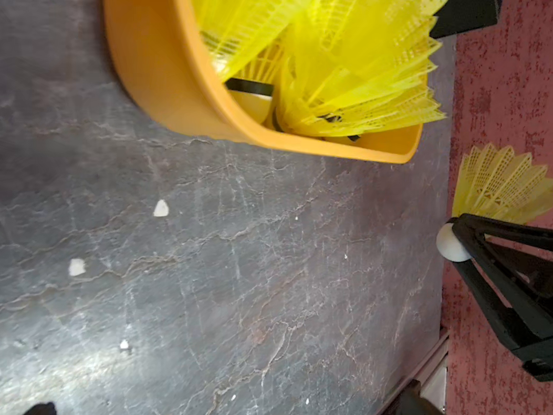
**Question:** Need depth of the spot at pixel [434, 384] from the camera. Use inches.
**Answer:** 25.6 inches

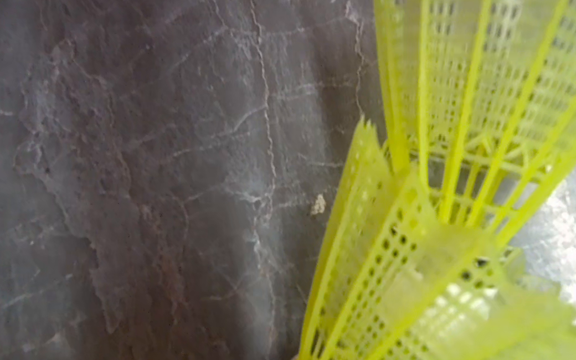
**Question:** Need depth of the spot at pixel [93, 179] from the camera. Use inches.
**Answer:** 5.4 inches

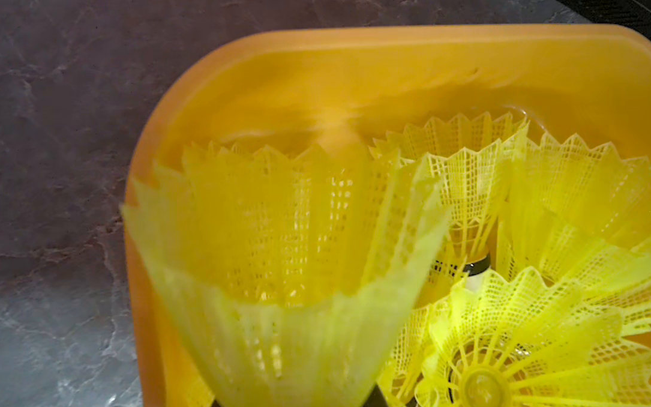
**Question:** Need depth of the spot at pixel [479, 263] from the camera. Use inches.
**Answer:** 6.2 inches

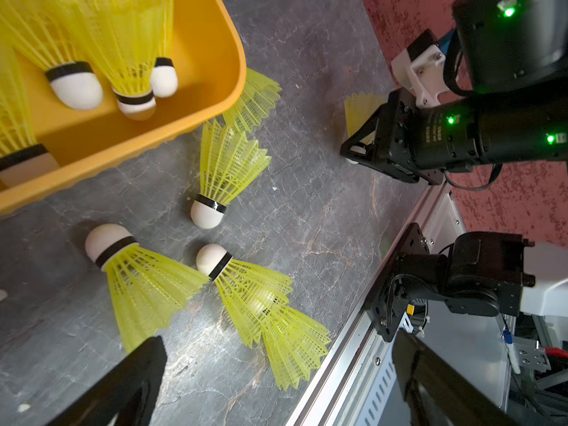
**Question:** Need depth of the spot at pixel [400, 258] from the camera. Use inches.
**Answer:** 15.1 inches

